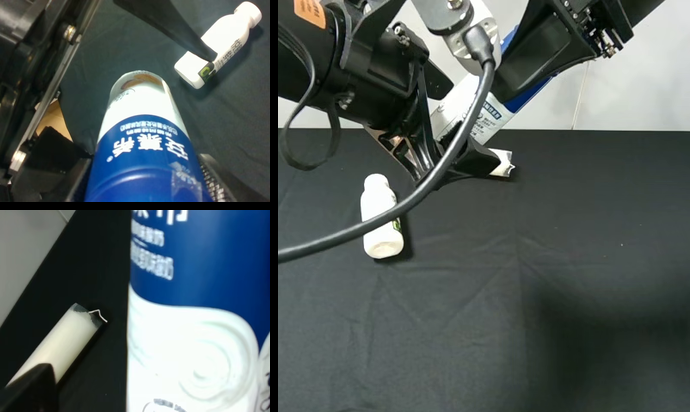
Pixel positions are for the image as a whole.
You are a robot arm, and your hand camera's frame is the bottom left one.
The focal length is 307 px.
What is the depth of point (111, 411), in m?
0.39
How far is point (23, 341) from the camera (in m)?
0.46
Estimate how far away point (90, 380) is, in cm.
41.5
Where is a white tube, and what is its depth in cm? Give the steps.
Location: (61, 340)
Edges: (43, 339), (72, 363)
Apparent span = √((72 - 43)² + (363 - 339)²) = 38 px
True span ≈ 4.9 cm
Depth = focal length · true span / apparent span = 307 · 4.9 / 38 = 39.6 cm
